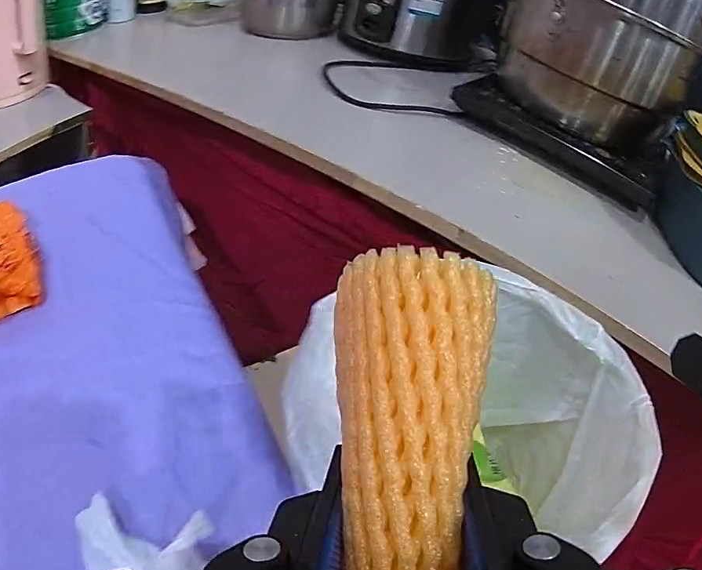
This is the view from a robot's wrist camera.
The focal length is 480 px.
<question>Give me the range from the camera to point (607, 369).</question>
<answer>341 mm.</answer>
<question>So how far away from us is point (364, 469) in this picture?</question>
<answer>94 mm.</answer>
<question>Guess how far point (469, 482) is from the lens.</question>
<answer>95 mm.</answer>
<question>What's the spatial distance between point (364, 469) and point (469, 482)?</question>
<answer>23 mm.</answer>
<question>Give me the depth of point (230, 154).</question>
<answer>635 mm.</answer>
<question>Tell me the distance from the viewpoint to point (600, 484).</question>
<answer>314 mm.</answer>
